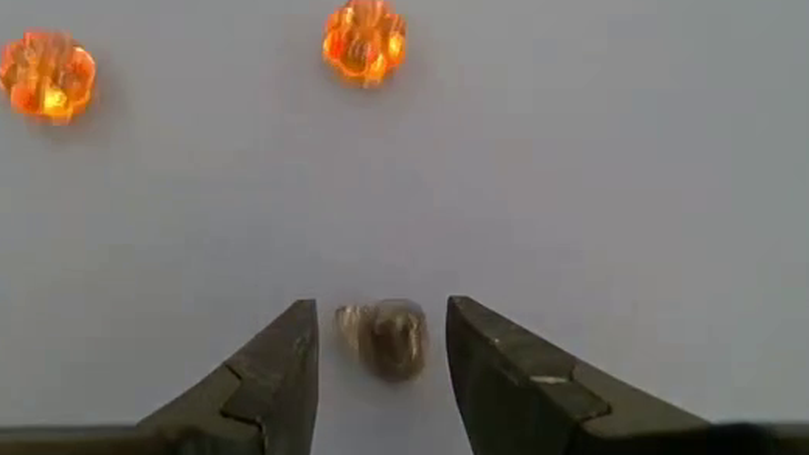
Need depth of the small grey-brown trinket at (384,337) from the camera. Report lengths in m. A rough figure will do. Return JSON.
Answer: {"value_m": 0.12}
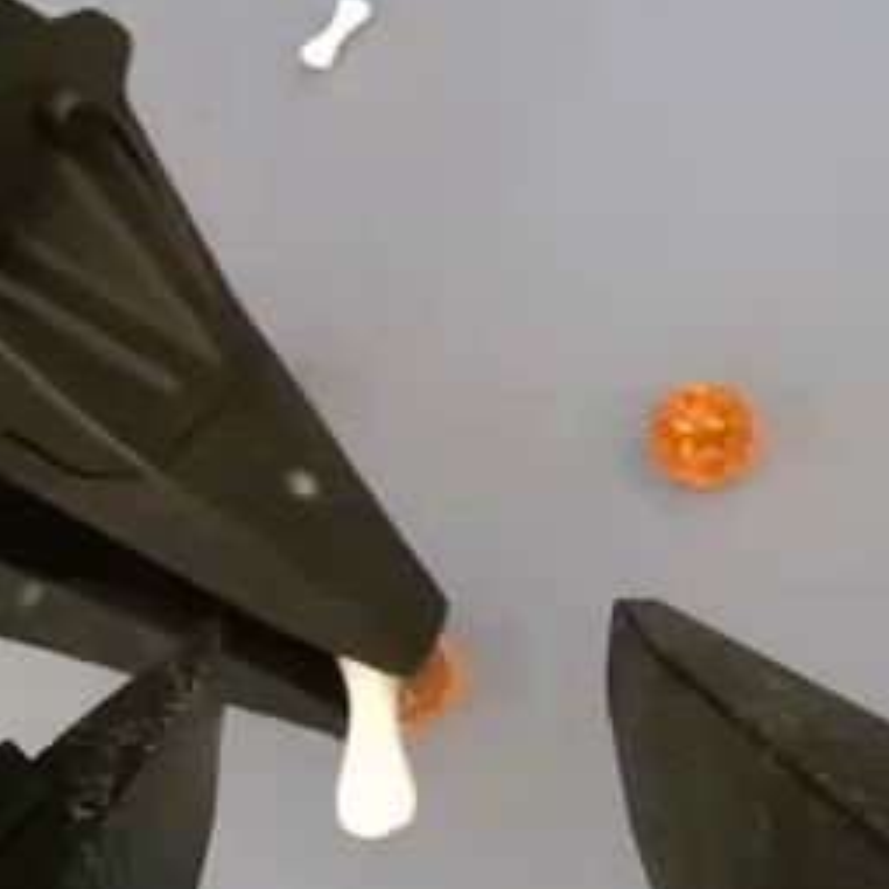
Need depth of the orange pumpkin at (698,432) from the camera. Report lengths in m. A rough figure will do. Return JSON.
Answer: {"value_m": 0.25}
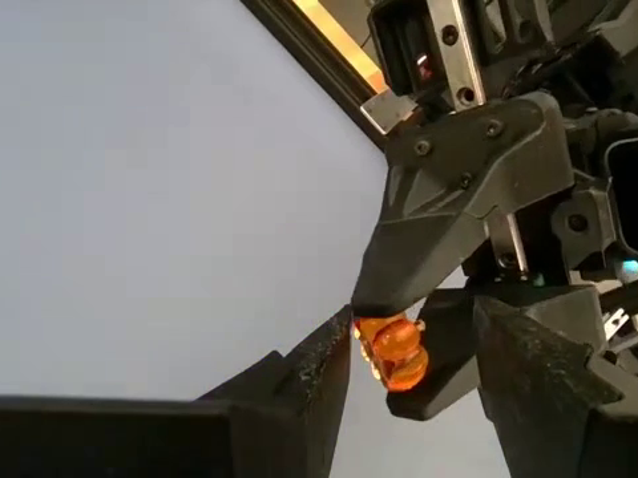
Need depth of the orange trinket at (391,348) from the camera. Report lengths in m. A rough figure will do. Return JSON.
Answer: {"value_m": 0.10}
